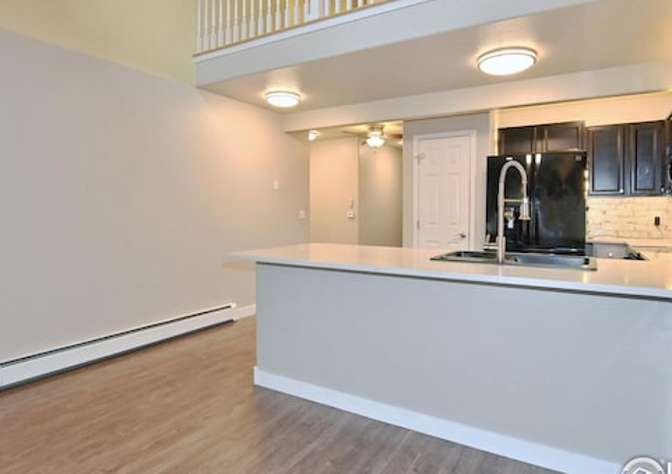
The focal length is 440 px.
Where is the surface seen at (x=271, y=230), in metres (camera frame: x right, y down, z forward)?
(-0.79, -0.09, 5.42)

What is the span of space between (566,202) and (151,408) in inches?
153

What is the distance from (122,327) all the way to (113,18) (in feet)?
8.60

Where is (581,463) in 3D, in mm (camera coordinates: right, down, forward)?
(1112, 1021, 1960)

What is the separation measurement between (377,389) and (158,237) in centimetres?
260

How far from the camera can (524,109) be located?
494cm

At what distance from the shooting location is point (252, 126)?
5.06 meters

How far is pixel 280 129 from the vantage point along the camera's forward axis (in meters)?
5.46

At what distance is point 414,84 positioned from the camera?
4200 millimetres

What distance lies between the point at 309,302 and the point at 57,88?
2496 mm

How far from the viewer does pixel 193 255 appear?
4439 mm

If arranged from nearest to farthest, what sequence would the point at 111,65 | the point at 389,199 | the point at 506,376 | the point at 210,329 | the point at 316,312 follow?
the point at 506,376 < the point at 316,312 < the point at 111,65 < the point at 210,329 < the point at 389,199

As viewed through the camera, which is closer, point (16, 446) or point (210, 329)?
point (16, 446)

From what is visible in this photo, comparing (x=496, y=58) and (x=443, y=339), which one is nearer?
(x=443, y=339)

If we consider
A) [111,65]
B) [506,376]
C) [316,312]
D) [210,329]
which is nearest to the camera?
[506,376]

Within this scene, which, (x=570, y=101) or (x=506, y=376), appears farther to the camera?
(x=570, y=101)

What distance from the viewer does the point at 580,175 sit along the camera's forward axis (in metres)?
4.08

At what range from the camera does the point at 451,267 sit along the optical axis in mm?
2161

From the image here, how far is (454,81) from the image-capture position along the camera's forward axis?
4.11 metres

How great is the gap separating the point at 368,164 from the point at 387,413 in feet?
19.2

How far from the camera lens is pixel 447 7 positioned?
115 inches

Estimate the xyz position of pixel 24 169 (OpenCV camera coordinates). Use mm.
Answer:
(-2205, -478, 3125)

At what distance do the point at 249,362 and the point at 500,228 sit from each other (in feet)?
7.38
